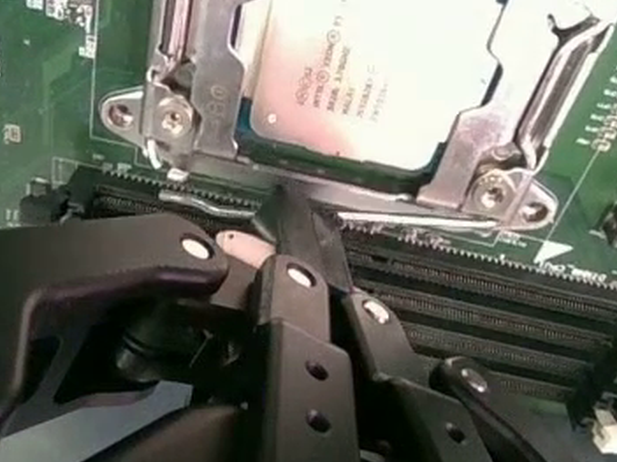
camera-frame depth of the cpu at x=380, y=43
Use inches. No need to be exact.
Depth: 5 inches.
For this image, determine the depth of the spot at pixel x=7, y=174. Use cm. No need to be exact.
Depth: 16 centimetres.
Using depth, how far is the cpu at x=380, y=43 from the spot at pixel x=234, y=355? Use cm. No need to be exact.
Looks like 7 centimetres.
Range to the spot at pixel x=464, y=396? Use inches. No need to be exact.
5 inches from the camera.
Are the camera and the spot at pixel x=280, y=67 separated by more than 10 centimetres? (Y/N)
Y
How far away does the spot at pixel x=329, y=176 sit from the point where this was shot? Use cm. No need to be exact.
The spot at pixel x=329, y=176 sits about 15 centimetres away.
